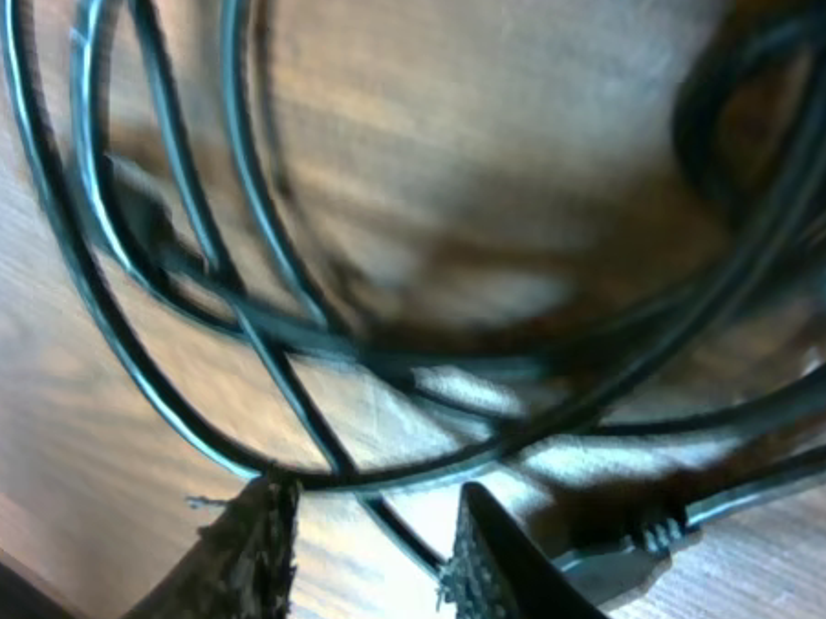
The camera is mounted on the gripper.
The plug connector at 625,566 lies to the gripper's right.
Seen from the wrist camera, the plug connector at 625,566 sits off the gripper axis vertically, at 17 millimeters down.
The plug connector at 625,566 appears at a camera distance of 105 millimeters.
